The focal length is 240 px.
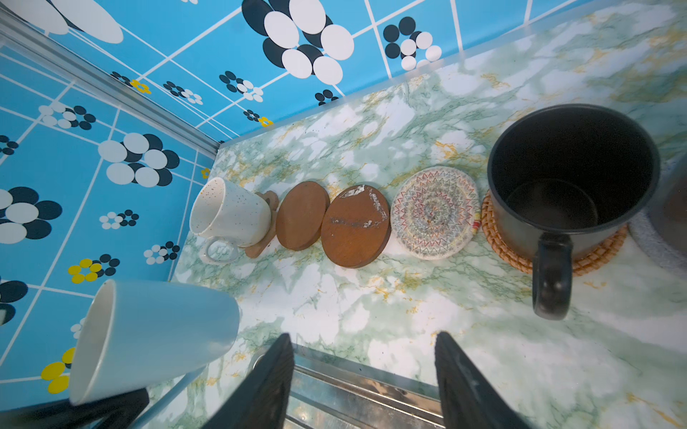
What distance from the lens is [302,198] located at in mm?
397

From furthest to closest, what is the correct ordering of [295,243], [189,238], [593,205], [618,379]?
1. [189,238]
2. [295,243]
3. [593,205]
4. [618,379]

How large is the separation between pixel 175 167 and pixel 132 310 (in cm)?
60.5

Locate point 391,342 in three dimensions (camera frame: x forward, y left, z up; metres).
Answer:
(0.259, -0.032, -0.136)

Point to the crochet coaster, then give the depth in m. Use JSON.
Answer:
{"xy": [435, 212], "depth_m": 0.277}

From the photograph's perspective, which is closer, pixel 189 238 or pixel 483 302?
pixel 483 302

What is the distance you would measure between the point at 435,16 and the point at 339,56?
0.532 feet

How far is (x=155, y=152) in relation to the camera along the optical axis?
0.619 metres

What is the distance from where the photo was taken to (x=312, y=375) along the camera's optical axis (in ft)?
0.954

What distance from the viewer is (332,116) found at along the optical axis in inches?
17.70

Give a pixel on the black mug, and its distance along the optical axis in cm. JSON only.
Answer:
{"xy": [573, 178], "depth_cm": 20.7}

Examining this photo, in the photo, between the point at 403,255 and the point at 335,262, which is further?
the point at 335,262

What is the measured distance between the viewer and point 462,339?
0.746ft

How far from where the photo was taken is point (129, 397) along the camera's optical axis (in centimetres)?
19.6

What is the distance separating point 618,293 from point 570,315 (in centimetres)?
3.7

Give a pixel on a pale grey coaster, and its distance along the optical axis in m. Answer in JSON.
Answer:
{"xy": [647, 238], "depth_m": 0.184}

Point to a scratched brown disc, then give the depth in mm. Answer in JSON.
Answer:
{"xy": [355, 226], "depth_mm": 322}

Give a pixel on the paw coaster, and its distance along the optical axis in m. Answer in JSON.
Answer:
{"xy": [260, 246], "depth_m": 0.419}

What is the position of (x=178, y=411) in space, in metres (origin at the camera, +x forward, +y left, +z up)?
(0.396, 0.306, -0.315)

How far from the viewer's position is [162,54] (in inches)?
18.34

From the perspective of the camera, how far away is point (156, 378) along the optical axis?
19.9 cm

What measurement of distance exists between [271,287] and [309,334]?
0.350 feet
